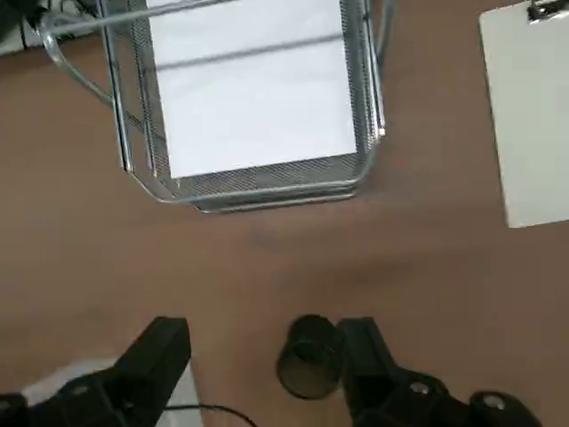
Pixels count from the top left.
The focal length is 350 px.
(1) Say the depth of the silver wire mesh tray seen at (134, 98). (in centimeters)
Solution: 41.9
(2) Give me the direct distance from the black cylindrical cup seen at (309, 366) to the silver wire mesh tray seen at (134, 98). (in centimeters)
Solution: 42.6
